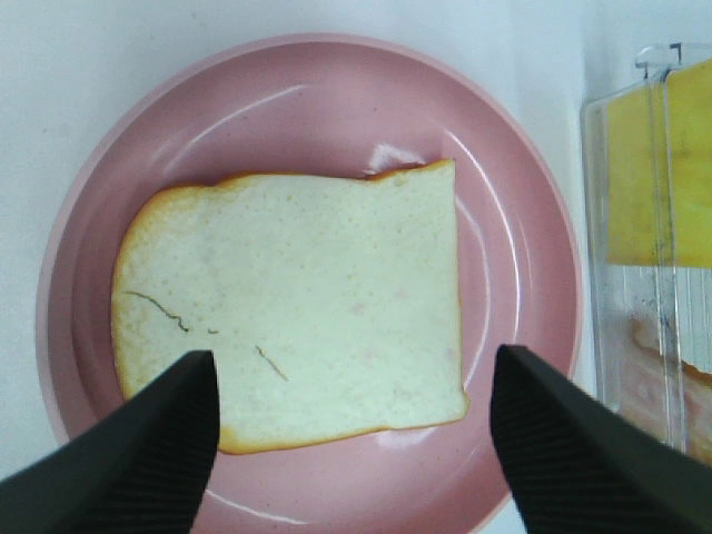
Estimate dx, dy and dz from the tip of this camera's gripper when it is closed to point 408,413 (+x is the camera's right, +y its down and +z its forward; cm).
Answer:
(2.2, 3.6, 9.7)

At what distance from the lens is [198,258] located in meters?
0.189

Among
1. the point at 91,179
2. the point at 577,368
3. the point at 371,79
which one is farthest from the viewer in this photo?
the point at 577,368

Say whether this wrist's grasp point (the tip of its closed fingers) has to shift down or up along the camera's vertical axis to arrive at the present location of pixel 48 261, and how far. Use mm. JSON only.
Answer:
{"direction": "up", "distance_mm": 26}

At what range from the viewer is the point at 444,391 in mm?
222

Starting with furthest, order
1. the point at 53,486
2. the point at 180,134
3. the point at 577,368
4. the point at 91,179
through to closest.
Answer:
the point at 577,368
the point at 180,134
the point at 91,179
the point at 53,486

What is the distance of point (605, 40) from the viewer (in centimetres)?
28.0

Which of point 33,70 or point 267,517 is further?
point 267,517

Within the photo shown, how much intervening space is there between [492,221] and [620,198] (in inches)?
2.57

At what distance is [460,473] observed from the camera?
9.52 inches

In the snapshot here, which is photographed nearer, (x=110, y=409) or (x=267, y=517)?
(x=110, y=409)

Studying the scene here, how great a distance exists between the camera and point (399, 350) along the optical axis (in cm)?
21.5

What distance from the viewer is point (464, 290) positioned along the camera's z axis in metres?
0.246

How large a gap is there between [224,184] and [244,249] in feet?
0.081

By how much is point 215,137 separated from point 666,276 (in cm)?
19.3

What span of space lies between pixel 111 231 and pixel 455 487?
175mm

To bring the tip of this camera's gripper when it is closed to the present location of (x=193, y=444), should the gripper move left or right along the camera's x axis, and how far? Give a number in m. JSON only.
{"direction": "left", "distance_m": 0.030}

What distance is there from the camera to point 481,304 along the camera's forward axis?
25.0cm

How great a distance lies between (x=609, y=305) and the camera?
27.4 centimetres

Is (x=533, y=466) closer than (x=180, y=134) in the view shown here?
Yes

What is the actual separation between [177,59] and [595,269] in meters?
0.218

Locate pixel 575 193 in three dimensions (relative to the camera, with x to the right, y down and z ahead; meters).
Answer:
(0.111, -0.025, 0.277)

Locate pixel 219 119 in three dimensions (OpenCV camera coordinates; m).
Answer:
(-0.050, -0.046, 0.205)

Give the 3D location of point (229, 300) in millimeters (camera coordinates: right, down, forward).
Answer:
(-43, 20, 192)

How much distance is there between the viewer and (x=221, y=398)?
193mm

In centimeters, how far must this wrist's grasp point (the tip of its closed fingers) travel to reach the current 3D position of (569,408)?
4.7

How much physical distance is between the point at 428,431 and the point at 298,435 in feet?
0.216
